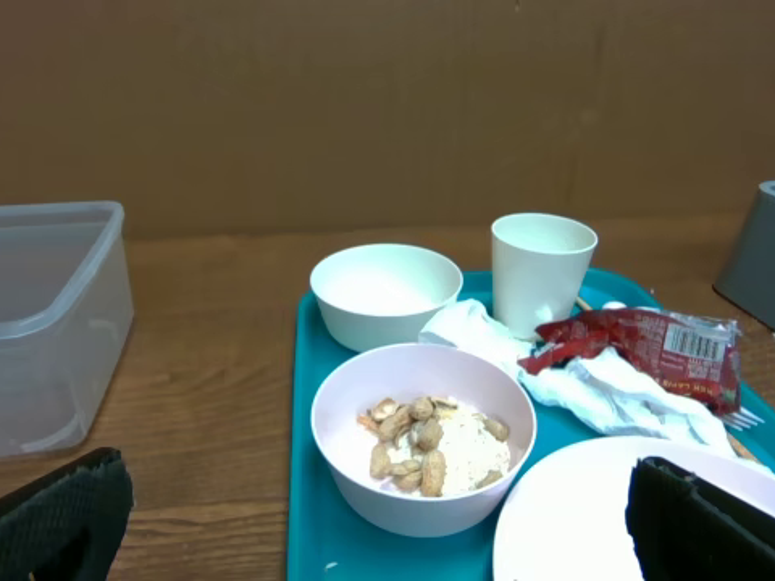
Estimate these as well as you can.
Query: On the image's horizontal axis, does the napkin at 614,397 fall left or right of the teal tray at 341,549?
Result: Right
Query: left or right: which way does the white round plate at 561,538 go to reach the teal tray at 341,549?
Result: Left
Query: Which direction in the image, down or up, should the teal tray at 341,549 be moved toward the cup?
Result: Up
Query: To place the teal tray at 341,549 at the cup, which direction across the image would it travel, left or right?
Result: Right
